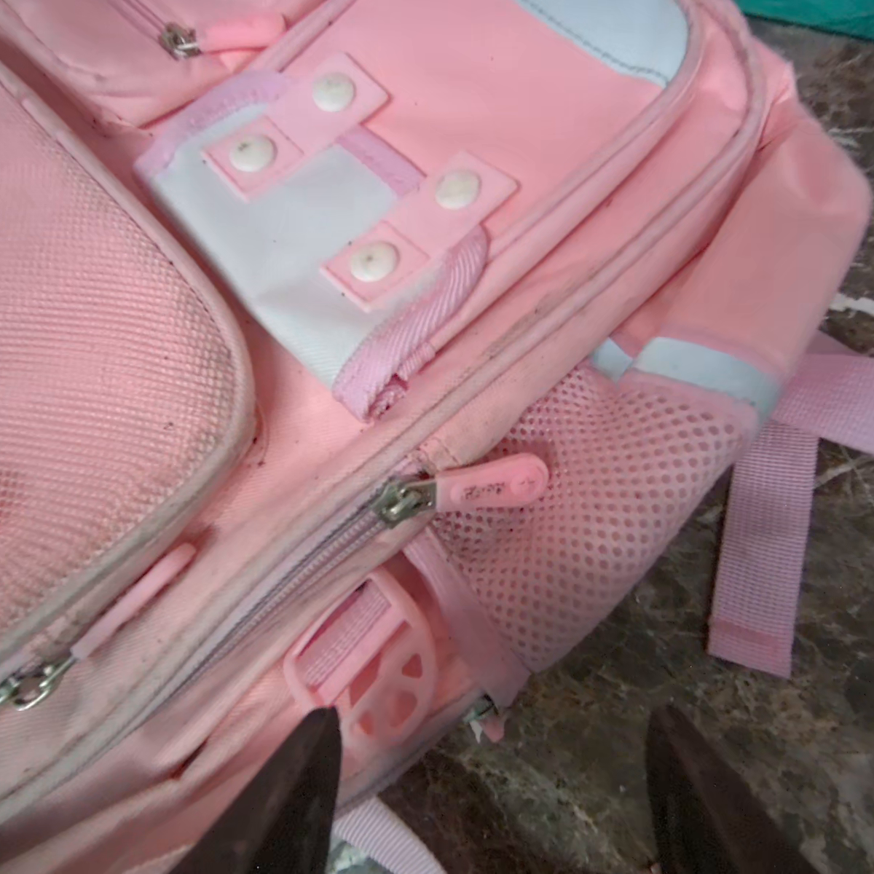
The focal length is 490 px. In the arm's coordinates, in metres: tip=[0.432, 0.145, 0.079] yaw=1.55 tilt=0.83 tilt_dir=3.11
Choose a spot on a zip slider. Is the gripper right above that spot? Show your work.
Zip slider: at (506, 481)
Where the gripper would land: (483, 730)
Error right in the picture: about 0.005 m
Error up in the picture: about 0.049 m
Picture right, in the arm's axes = (cos(yaw), sin(yaw)) = (cos(1.55), sin(1.55)) = (0.021, 1.000)
Picture up, in the arm's axes = (-sin(yaw), cos(yaw)) = (-1.000, 0.021)
Move = error right * picture right + error up * picture up = 0.005 * (0.021, 1.000) + 0.049 * (-1.000, 0.021) = (-0.049, 0.006) m
Target = tip + move = (0.432, 0.145) + (-0.049, 0.006) = (0.383, 0.151) m
Length of the move = sqrt((-0.049)^2 + 0.006^2) = 0.049 m
Lined up (within 0.02 m)? 0.049 >= 0.02, so no
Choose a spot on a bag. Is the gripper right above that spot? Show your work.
Bag: at (196, 514)
Where the gripper would land: (483, 730)
Error right in the picture: about -0.068 m
Error up in the picture: about 0.043 m
Picture right, in the arm's axes = (cos(yaw), sin(yaw)) = (cos(1.55), sin(1.55)) = (0.021, 1.000)
Picture up, in the arm's axes = (-sin(yaw), cos(yaw)) = (-1.000, 0.021)
Move = error right * picture right + error up * picture up = -0.068 * (0.021, 1.000) + 0.043 * (-1.000, 0.021) = (-0.044, -0.067) m
Target = tip + move = (0.432, 0.145) + (-0.044, -0.067) = (0.388, 0.078) m
Length of the move = sqrt((-0.044)^2 + (-0.067)^2) = 0.080 m
Lined up (within 0.02 m)? 0.080 >= 0.02, so no
